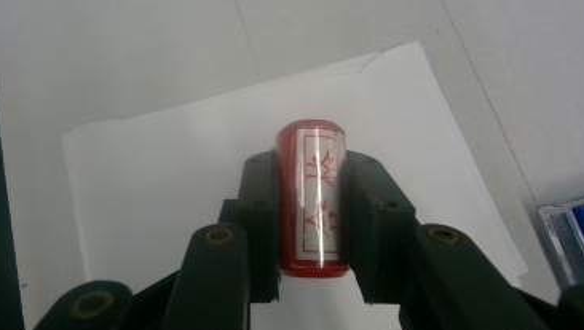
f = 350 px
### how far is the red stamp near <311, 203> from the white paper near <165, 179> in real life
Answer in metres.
0.067 m

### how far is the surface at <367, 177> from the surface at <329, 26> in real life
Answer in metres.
0.093 m

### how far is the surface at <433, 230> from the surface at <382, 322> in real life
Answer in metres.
0.067 m

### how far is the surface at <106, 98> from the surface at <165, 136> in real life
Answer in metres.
0.031 m

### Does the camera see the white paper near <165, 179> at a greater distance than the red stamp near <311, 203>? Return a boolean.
true

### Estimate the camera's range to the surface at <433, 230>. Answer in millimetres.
74 mm

